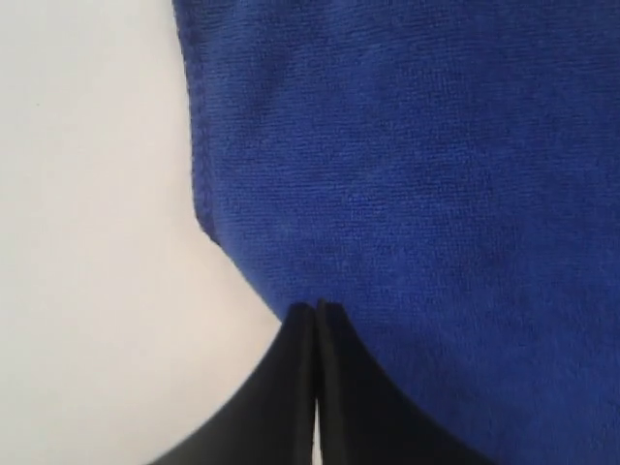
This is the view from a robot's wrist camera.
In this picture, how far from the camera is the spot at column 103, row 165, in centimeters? 16.3 centimeters from the camera.
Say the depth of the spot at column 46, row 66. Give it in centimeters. Somewhere near 16.1 centimeters.
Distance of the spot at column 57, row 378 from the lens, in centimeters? Roughly 17.6 centimeters.
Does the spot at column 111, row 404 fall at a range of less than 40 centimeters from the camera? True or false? true
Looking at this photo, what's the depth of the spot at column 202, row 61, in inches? About 5.7 inches from the camera.
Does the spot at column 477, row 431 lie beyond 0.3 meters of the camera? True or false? false
